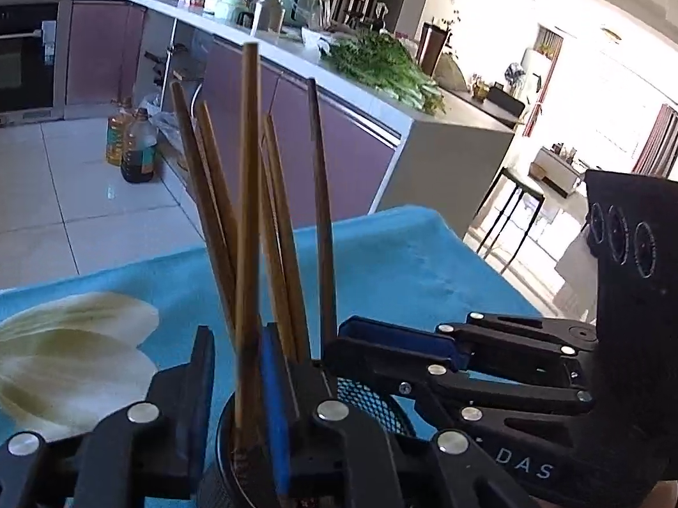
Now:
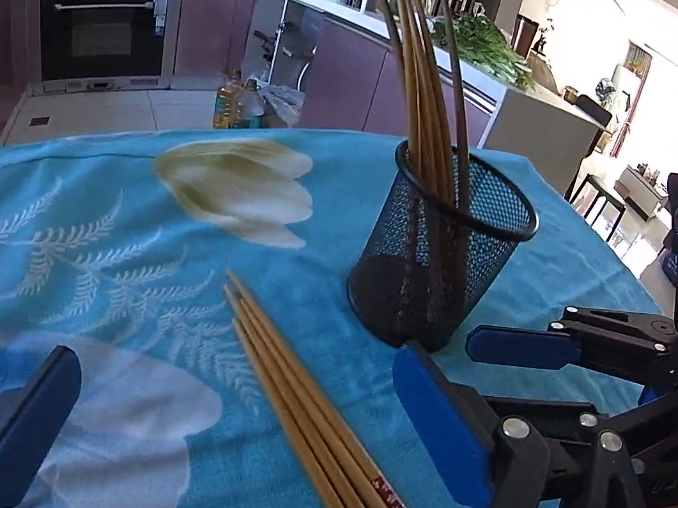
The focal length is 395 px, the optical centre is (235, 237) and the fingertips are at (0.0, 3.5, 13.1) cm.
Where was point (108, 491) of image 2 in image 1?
out of view
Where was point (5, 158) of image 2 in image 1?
out of view
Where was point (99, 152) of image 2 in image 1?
out of view
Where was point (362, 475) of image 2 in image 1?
out of view
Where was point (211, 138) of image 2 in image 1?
[40, 303]
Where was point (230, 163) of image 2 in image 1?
[58, 343]
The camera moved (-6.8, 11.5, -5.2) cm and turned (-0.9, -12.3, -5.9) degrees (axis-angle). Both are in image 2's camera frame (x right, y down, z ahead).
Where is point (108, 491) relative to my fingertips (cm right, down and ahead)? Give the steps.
In image 1: out of view, so can't triangulate
Estimated depth ~ 13.0 cm
Right of the camera ~ -5.2 cm
Down from the camera ~ 10.4 cm
Offset = (right, down, depth) - fingertips = (-5.2, 10.4, 13.0) - (0.0, 3.5, 13.1) = (-5.2, 6.9, -0.1) cm
Between the fingers? no
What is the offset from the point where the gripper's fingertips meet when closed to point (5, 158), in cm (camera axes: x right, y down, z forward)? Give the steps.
In image 1: out of view, so can't triangulate
Estimated depth ~ 26.4 cm
Right of the camera ~ -17.9 cm
Down from the camera ~ -6.1 cm
Offset = (right, down, depth) - fingertips = (-17.9, -6.1, 26.4) - (0.0, 3.5, 13.1) = (-17.9, -9.6, 13.3) cm
Between the fingers? no
